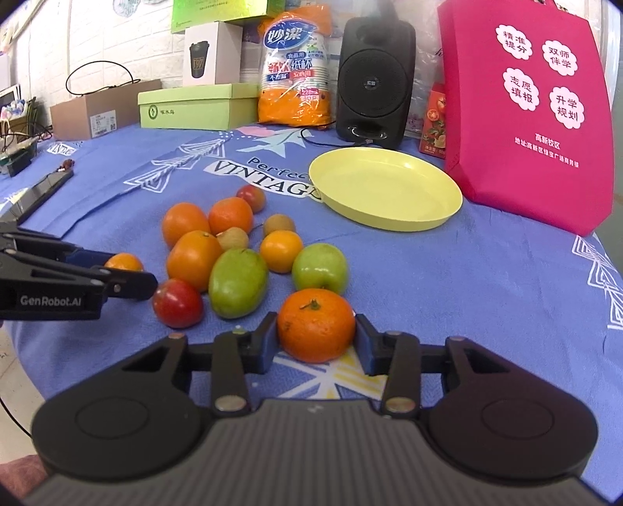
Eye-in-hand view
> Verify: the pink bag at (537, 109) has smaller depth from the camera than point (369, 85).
Yep
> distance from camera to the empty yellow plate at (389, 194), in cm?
Around 33.2 cm
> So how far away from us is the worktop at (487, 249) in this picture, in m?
Around 0.261 m
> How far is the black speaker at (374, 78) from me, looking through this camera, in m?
Around 0.408 m
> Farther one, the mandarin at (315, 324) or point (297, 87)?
Point (297, 87)
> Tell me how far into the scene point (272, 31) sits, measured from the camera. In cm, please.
Around 45.2 cm
